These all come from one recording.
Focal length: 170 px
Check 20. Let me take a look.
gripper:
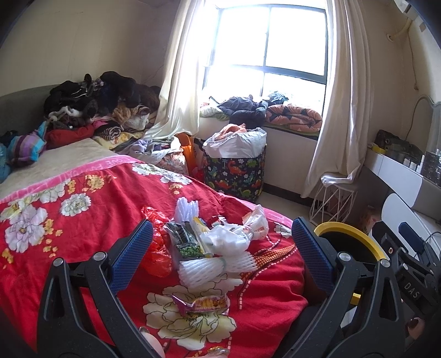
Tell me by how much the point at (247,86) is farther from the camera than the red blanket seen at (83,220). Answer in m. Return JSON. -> {"answer_m": 1.86}
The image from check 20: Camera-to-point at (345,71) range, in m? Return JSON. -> {"answer_m": 0.87}
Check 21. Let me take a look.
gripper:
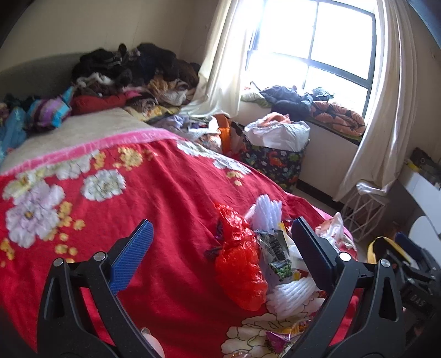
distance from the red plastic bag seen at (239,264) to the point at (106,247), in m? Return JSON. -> {"answer_m": 0.18}
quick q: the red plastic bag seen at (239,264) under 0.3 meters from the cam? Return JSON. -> {"answer": true}
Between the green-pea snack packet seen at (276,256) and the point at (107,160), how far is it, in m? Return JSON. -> {"answer_m": 0.43}
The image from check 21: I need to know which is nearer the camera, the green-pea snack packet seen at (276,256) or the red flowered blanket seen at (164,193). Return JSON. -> {"answer": "green-pea snack packet"}
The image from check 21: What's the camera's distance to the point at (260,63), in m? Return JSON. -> {"answer_m": 2.06}
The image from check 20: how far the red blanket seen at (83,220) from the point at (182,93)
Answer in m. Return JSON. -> {"answer_m": 1.67}
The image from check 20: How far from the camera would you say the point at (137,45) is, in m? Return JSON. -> {"answer_m": 1.80}
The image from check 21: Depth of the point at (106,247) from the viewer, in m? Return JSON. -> {"answer_m": 0.18}
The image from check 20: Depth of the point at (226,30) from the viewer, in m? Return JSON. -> {"answer_m": 2.01}
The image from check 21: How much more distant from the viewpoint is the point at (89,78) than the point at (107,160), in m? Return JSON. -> {"answer_m": 0.54}
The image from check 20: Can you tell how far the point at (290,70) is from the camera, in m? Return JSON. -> {"answer_m": 1.79}
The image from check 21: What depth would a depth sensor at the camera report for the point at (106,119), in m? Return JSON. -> {"answer_m": 0.84}
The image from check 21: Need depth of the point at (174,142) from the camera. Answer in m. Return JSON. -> {"answer_m": 0.56}
